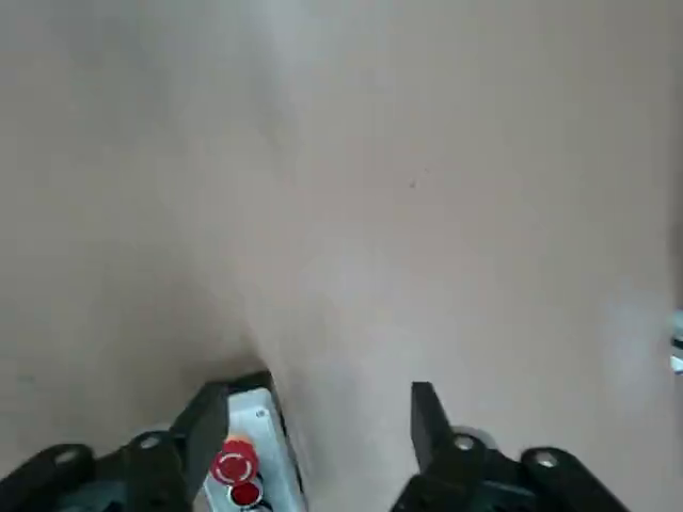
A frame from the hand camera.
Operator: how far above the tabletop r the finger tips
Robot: 238 mm
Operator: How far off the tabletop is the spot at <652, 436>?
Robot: 0 mm
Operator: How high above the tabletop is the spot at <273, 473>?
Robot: 68 mm
